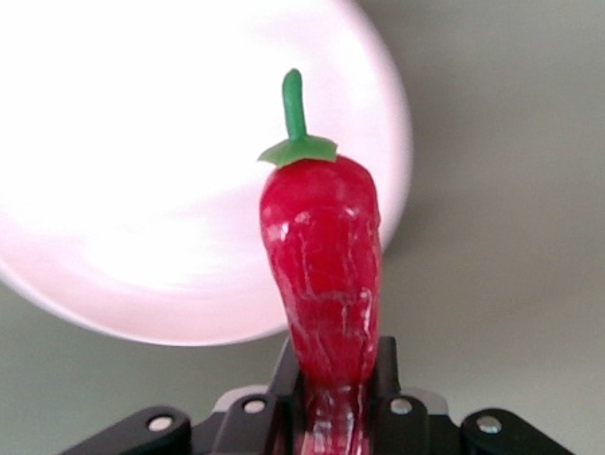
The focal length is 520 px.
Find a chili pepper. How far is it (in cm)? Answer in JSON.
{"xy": [326, 272], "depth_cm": 12.6}
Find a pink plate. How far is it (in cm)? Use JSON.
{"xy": [101, 109], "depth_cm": 22.9}
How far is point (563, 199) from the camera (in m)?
0.275
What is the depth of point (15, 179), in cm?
23.1
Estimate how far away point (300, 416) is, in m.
0.136
